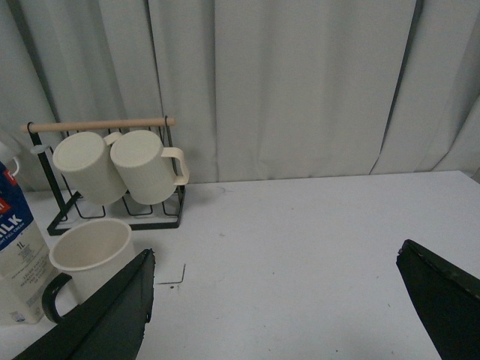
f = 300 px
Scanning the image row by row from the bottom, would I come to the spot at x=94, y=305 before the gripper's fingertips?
Yes.
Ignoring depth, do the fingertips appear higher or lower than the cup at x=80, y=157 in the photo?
Lower.
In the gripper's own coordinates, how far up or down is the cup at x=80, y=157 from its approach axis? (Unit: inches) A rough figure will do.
Down 4 inches.
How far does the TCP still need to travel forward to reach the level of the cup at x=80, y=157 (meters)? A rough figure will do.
0.31 meters.
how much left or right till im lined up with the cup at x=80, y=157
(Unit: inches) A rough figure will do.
Left 9 inches.
